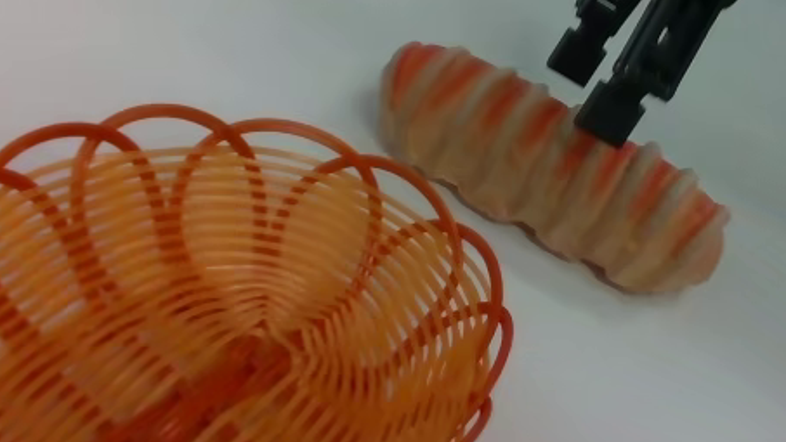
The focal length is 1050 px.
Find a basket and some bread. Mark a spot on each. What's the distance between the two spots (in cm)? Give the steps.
Basket: at (212, 323), depth: about 28.4 cm
Bread: at (486, 132), depth: about 37.1 cm
Gap in the image plane: about 8.7 cm
Depth gap = 37.1 - 28.4 = 8.7 cm
Straight-line distance = sqrt(gap in the image plane^2 + depth gap^2) = sqrt(8.7^2 + 8.7^2) = 12.3 cm
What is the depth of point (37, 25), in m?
0.376
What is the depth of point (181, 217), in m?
0.295
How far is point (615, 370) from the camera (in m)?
0.338
